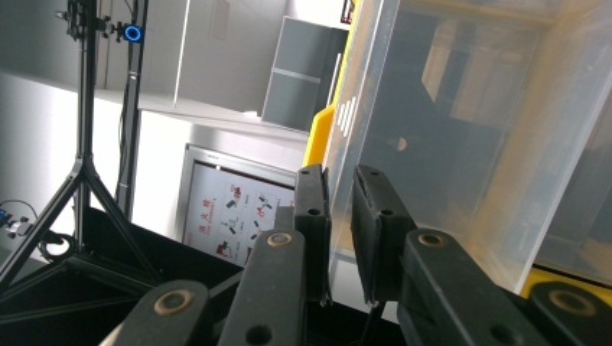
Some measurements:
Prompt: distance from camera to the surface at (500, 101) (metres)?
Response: approx. 0.154 m

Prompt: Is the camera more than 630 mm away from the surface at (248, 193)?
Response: yes

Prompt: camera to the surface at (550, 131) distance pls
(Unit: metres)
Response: approx. 0.132 m

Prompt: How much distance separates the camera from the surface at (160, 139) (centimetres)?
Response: approx. 151.3 cm

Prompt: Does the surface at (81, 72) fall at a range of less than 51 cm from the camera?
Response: no

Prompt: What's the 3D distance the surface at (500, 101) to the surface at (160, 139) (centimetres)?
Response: approx. 158.2 cm

